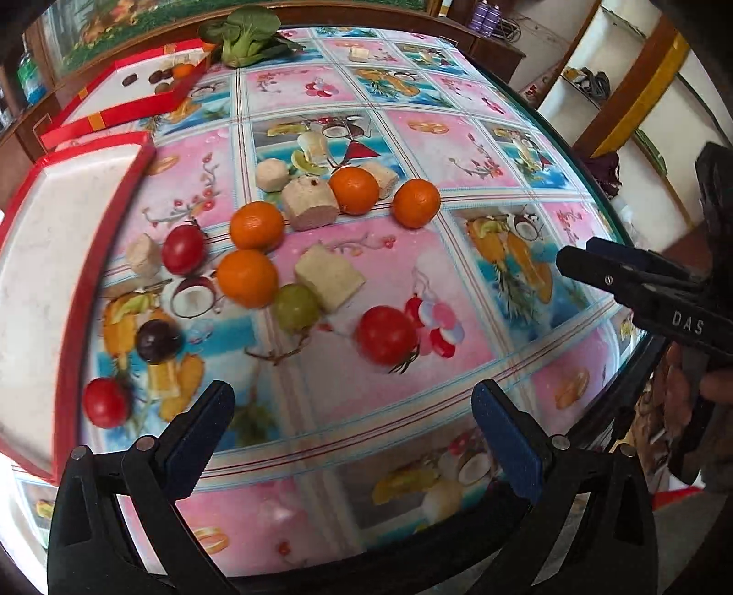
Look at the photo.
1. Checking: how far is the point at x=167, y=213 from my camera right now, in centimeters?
18.2 centimeters
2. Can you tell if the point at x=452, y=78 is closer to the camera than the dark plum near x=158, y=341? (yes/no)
no
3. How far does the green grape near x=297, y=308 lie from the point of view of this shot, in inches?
5.8 inches
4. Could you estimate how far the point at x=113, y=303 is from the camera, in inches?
5.9 inches
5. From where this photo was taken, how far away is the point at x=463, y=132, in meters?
0.279 meters
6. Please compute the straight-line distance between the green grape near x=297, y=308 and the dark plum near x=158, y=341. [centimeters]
8.3 centimeters
